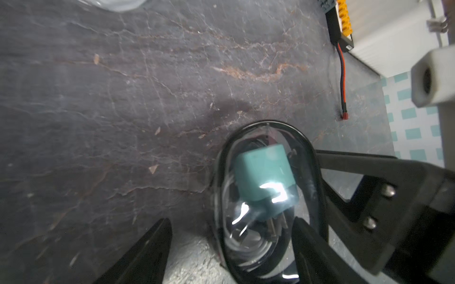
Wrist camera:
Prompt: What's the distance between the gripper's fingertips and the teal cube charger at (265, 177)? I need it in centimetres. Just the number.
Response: 3.6

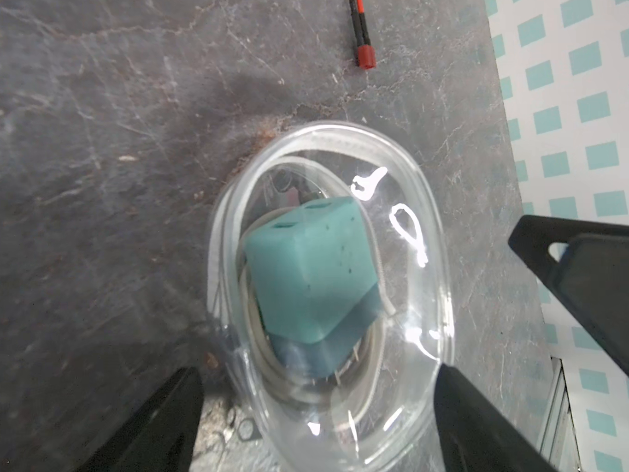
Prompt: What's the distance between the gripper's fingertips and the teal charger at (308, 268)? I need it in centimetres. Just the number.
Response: 3.4

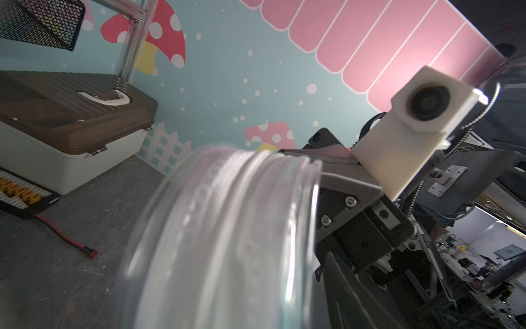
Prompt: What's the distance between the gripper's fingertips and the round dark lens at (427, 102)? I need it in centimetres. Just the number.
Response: 13.0

